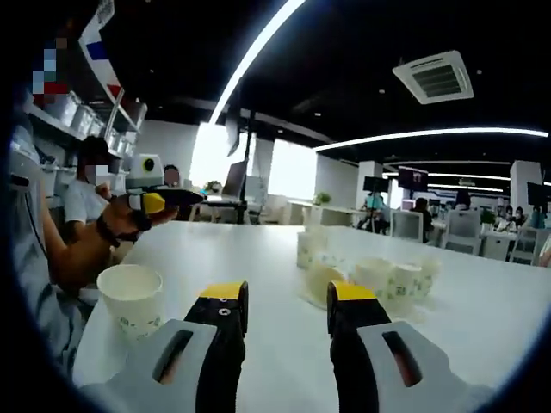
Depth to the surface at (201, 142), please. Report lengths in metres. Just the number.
4.41
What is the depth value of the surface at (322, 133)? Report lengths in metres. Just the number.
4.67
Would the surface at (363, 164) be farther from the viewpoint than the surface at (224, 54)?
Yes
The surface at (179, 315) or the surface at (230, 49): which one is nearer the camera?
surface at (179, 315)
